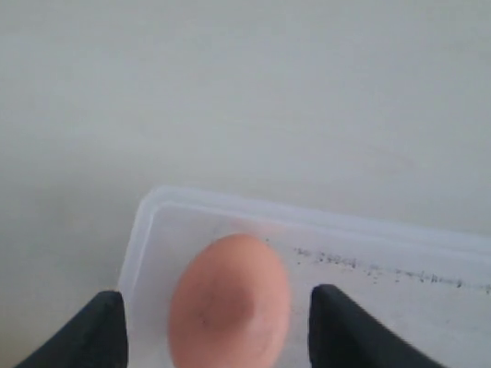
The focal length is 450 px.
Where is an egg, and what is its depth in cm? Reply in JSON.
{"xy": [231, 314], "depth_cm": 14.8}
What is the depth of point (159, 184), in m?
0.22
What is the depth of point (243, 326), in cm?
14.6
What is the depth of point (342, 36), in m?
0.21
